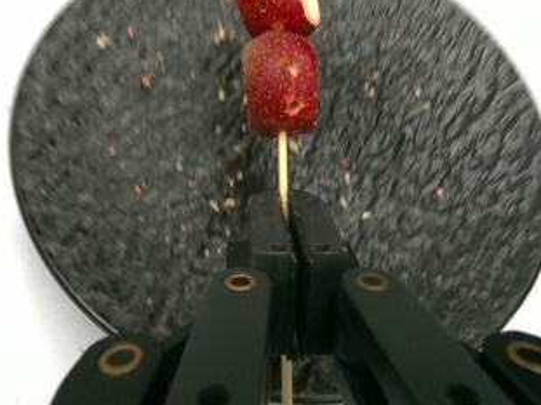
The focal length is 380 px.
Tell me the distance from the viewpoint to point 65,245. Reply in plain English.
I'd estimate 11.3 centimetres.
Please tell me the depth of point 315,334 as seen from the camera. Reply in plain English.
8.1 centimetres from the camera.
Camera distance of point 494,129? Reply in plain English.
Around 16.5 centimetres.
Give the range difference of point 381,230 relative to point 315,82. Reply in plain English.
Roughly 4.5 centimetres.
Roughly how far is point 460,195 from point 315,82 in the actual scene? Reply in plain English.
approx 8.7 centimetres
